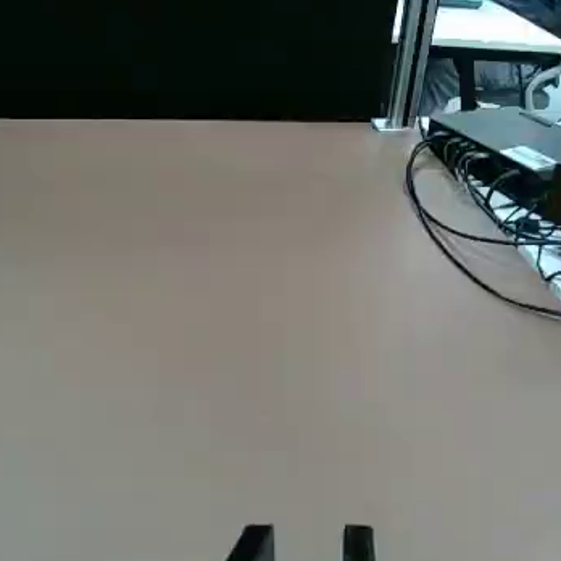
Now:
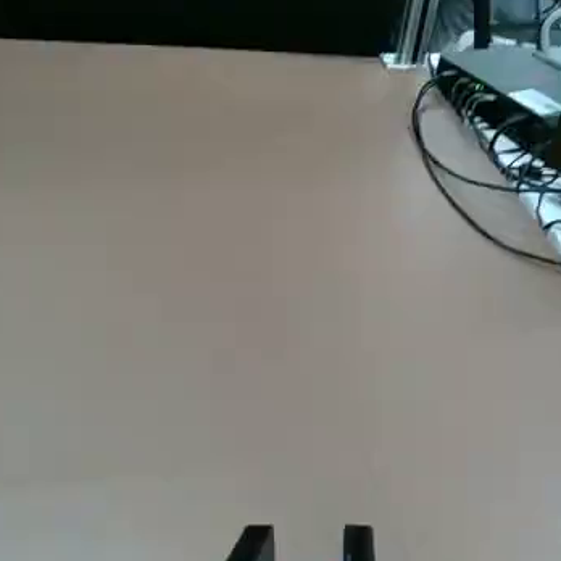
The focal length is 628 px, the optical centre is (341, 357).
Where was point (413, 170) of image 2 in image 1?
[410, 229]
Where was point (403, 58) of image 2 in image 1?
[394, 122]
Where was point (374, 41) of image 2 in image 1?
[366, 108]
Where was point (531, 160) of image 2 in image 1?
[527, 214]
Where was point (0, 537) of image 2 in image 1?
out of view
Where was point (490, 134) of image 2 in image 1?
[485, 191]
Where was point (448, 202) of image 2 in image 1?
[448, 259]
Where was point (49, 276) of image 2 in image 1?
[40, 348]
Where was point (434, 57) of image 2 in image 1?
[424, 120]
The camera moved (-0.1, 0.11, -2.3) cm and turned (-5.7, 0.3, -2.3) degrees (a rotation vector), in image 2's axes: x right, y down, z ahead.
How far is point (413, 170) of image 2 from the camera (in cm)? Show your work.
Same point in image 1: (410, 229)
Lens distortion: small
Corrected for the turn = (410, 229) rotated by (5.7, -0.3, 2.3) degrees = (415, 165)
Shift in y = 165 − 170 = -5 px, too small to triangulate
Estimated depth ≈ 79.4 cm
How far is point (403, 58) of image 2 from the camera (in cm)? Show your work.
Same point in image 1: (394, 122)
Lens distortion: small
Corrected for the turn = (394, 122) rotated by (5.7, -0.3, 2.3) degrees = (404, 50)
Shift in y = 50 − 58 = -8 px, too small to triangulate
Estimated depth ≈ 103.6 cm
